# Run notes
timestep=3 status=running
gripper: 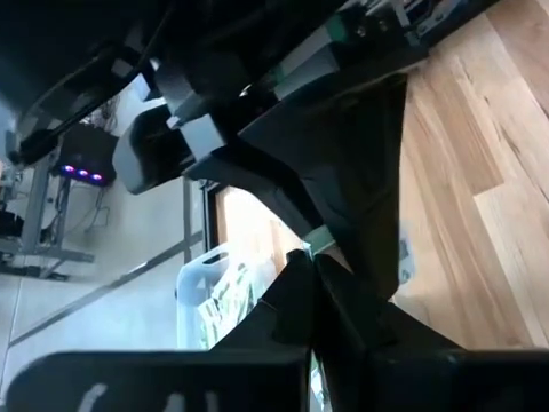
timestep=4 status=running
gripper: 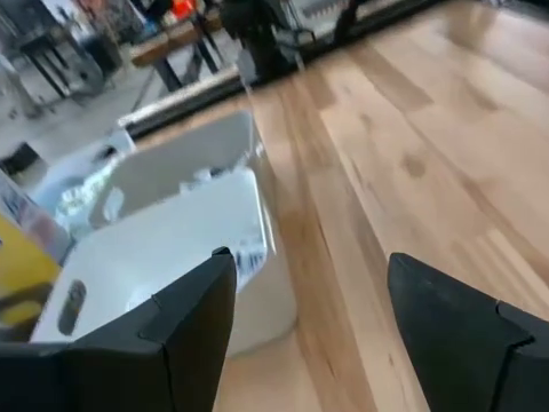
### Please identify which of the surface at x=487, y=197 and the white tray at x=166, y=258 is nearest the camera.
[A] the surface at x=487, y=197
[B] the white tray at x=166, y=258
[A]

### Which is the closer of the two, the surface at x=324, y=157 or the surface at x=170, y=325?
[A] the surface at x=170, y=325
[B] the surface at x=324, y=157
[A]

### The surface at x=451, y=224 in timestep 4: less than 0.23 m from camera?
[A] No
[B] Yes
[A]

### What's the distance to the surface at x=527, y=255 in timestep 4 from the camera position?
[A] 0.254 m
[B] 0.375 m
[A]

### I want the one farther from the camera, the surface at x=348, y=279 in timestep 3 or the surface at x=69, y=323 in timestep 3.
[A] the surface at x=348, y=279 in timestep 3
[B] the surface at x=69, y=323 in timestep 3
[B]

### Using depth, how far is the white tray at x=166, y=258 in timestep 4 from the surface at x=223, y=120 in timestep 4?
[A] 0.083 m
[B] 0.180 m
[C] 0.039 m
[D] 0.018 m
[B]

